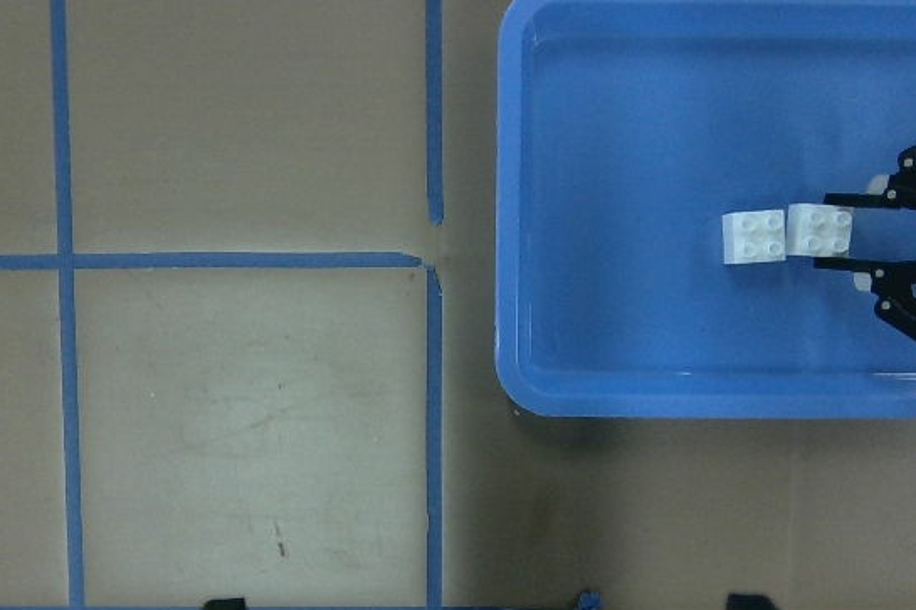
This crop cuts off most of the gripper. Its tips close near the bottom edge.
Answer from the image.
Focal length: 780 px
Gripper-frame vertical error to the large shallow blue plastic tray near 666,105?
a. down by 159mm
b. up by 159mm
b. up by 159mm

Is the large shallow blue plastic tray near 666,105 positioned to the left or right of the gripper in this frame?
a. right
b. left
a. right

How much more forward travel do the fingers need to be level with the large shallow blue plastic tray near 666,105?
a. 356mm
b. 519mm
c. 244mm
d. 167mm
a. 356mm

